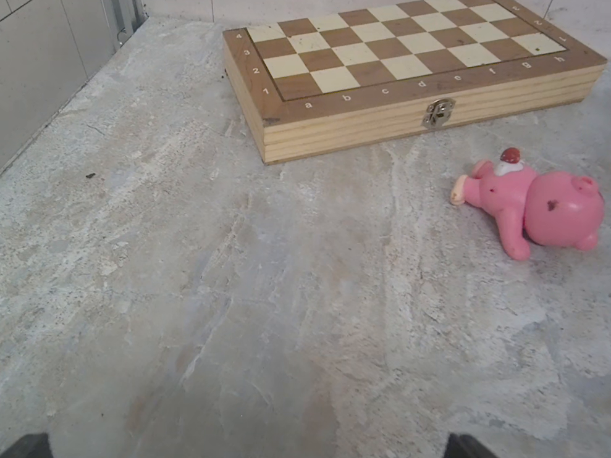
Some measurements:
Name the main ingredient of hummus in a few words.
Chickpeas
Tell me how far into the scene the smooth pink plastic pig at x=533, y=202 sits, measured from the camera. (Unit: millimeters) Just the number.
222
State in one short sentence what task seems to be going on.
A gripper seems to be getting ready to handle the objects on the surface.
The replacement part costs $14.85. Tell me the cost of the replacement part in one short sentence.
The replacement part costs $14.85.
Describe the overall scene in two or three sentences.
A folded wooden chessboard box with a metal clasp rests on a mottled grey stone-like surface. A small pink toy figure lies on its side nearby. Dark tips, likely from a gripper, show at the bottom edge of the view.
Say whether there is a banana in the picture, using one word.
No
